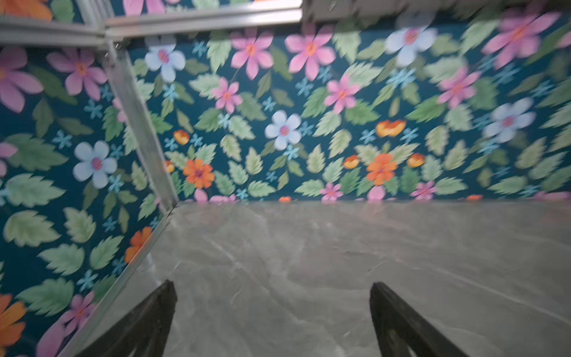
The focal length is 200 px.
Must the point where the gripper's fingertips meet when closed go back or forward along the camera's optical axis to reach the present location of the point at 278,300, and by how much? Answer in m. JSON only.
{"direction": "forward", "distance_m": 0.238}

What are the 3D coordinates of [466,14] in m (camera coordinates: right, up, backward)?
(0.356, 0.286, -0.368)

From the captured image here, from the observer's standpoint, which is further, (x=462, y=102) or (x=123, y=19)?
(x=462, y=102)

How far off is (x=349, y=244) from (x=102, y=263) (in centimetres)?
51.6

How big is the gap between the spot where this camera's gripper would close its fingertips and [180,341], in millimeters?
295

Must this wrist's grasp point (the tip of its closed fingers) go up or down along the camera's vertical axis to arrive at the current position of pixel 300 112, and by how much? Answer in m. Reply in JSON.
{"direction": "up", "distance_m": 0.203}

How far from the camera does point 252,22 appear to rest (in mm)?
369

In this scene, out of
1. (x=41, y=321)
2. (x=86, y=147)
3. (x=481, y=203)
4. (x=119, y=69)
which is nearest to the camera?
(x=41, y=321)

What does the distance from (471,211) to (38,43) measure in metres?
0.878

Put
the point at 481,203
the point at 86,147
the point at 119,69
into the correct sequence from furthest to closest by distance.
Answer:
1. the point at 481,203
2. the point at 119,69
3. the point at 86,147

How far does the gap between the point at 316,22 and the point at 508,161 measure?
0.555 metres

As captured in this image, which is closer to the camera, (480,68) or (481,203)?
(480,68)

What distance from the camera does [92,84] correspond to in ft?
1.319

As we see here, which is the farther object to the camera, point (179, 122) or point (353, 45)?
point (179, 122)

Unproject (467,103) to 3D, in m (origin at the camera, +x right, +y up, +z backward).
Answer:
(0.424, 0.159, -0.437)

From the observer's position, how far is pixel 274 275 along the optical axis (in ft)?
1.215

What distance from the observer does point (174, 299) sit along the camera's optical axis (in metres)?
0.087

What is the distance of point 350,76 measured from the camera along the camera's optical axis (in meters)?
0.429

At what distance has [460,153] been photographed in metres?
0.487

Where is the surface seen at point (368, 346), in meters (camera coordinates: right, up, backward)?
(0.130, -0.212, -0.273)

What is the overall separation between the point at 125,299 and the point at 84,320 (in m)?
0.113

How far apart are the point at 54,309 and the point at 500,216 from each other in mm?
903

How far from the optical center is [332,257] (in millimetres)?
394

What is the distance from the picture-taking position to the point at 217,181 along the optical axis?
0.575m

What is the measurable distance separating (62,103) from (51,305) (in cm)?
32.1

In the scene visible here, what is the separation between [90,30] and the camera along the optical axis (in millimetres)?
374

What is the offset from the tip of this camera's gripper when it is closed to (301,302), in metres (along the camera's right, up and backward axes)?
(0.045, -0.136, -0.234)
